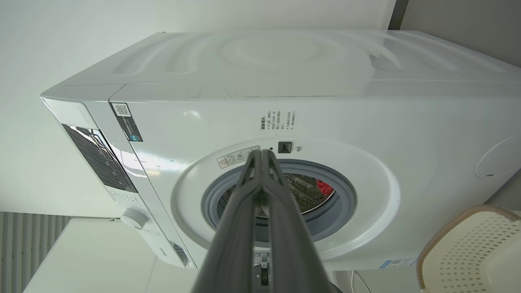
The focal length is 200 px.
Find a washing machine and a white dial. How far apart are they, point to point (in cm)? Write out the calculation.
Washing machine: pixel (380, 109), depth ≈ 26.7 cm
White dial: pixel (134, 219), depth ≈ 43.4 cm
Offset in the image plane ≈ 48.6 cm
Depth offset = 43.4 - 26.7 = 16.7 cm
Distance = √(offset in the image plane² + depth offset²) = √(48.6² + 16.7²) = 51.4 cm
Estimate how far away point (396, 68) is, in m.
0.343
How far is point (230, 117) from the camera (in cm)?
27.7
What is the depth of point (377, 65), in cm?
36.0
